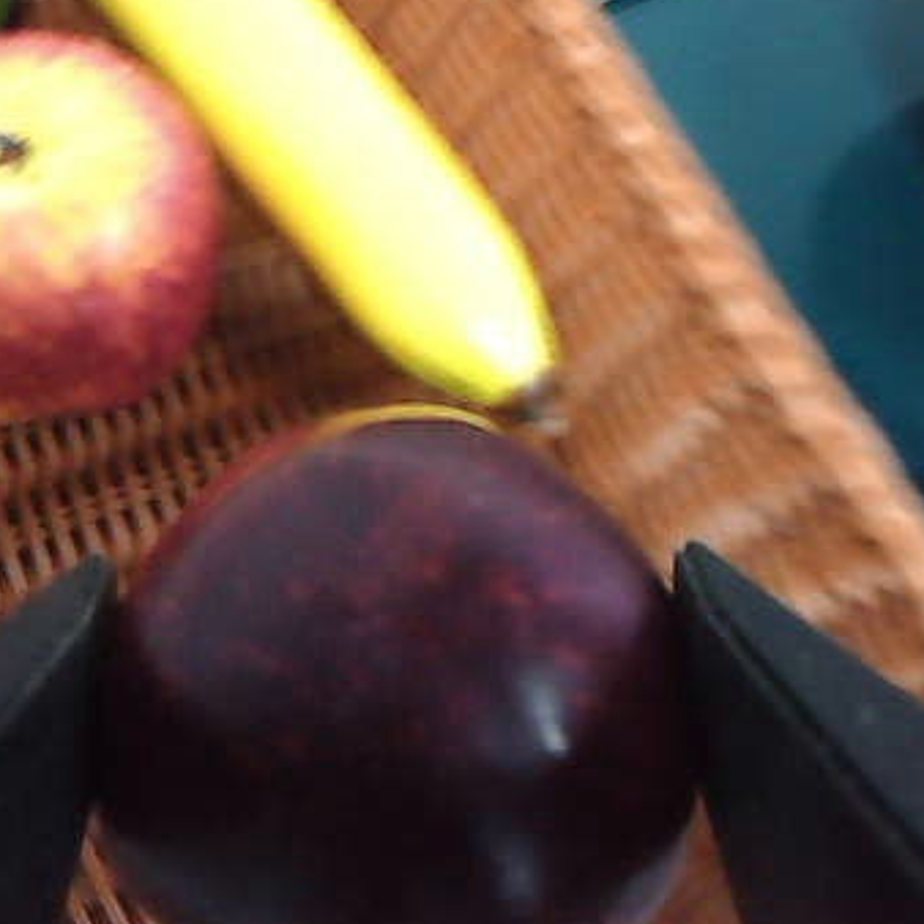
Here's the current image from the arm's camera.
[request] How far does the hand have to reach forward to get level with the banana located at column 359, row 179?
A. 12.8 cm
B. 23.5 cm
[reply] A.
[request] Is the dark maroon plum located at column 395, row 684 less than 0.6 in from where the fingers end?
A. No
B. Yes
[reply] A.
